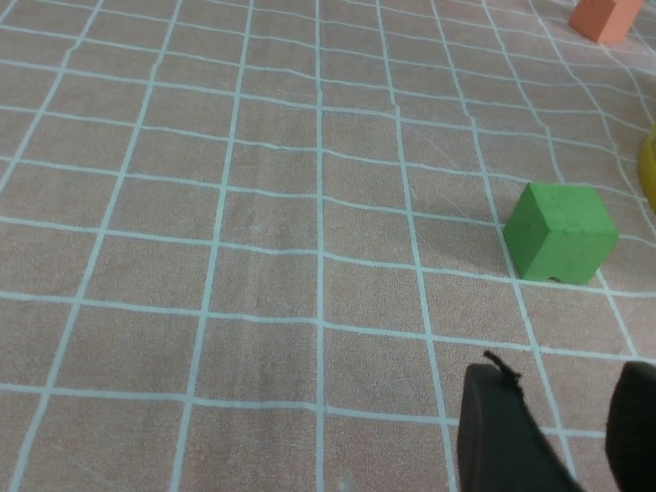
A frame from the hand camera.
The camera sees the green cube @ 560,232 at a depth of 10.4 in.
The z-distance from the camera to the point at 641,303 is 11.5 in.
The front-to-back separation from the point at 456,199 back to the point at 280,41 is 3.3 in.
